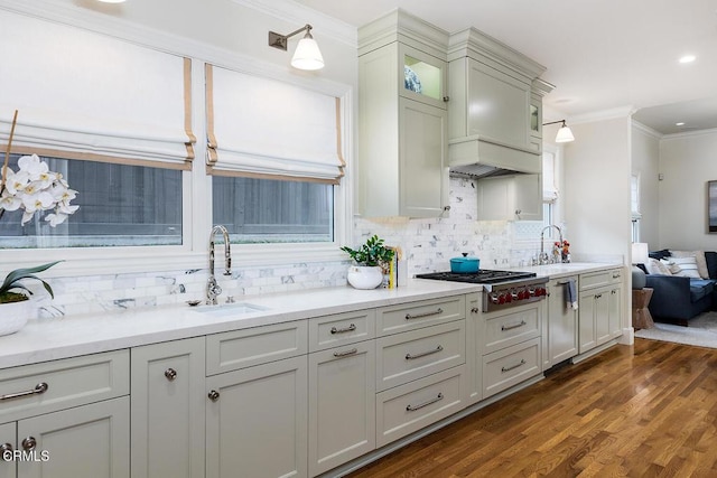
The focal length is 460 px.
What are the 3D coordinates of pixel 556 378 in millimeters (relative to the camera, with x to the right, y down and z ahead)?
(1711, 1212, 4008)

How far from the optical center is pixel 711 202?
7.33 meters

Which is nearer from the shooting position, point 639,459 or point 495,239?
point 639,459

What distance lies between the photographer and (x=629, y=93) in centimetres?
482

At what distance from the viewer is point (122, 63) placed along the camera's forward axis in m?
2.28

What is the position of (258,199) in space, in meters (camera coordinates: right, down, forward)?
(-0.62, -0.24, 2.86)

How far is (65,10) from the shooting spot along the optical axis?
6.90 feet

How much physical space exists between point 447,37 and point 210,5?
5.60ft

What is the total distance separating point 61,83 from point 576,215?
17.6 ft

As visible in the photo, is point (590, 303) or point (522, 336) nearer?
point (522, 336)

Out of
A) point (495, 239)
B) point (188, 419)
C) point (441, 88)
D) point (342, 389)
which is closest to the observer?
point (188, 419)

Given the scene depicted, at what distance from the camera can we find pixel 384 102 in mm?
3146

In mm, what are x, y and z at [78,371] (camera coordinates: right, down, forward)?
(-928, 439, 1538)

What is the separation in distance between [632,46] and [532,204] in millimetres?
1473

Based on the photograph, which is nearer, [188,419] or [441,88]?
[188,419]

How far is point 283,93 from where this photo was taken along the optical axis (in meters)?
2.91

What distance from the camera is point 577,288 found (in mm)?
4344

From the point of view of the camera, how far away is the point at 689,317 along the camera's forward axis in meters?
5.99

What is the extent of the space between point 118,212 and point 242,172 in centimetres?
70

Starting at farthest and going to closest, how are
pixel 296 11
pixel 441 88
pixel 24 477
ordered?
1. pixel 441 88
2. pixel 296 11
3. pixel 24 477

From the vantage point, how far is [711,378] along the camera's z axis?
3.98m

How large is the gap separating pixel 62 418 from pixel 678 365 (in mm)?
4944

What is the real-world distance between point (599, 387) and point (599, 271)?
4.51 ft
